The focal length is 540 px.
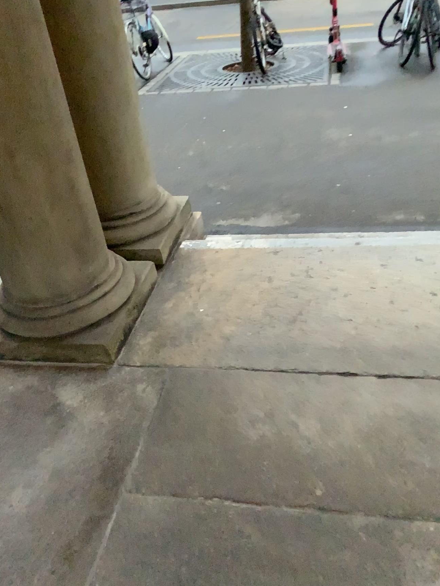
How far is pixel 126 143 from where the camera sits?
238 cm

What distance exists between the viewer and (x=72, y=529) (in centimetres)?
149

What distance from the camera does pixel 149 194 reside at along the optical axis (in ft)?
8.42

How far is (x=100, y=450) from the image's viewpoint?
1697 mm

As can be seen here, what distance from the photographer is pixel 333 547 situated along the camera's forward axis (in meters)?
1.36

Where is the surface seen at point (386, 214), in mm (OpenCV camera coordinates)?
(981, -459, 3153)

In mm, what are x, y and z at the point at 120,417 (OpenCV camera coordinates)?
(-327, 409, 1806)

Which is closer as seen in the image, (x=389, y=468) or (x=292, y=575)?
(x=292, y=575)

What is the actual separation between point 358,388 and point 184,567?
77 cm

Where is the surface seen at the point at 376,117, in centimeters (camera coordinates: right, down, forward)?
(137, -153, 465)

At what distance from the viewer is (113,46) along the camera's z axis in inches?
85.5

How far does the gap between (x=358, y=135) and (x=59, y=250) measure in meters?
3.16

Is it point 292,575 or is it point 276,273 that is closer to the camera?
point 292,575

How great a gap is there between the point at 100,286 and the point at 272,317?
2.22 ft

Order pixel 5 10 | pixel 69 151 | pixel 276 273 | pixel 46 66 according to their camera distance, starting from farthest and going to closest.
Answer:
pixel 276 273
pixel 69 151
pixel 46 66
pixel 5 10

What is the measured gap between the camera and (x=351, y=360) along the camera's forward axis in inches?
74.1

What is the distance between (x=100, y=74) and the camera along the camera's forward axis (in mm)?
2204

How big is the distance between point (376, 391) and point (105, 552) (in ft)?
3.06

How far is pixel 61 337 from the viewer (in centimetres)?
204

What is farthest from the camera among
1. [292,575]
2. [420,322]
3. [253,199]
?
[253,199]

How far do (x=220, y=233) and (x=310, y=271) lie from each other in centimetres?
92

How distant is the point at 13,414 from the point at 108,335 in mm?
420
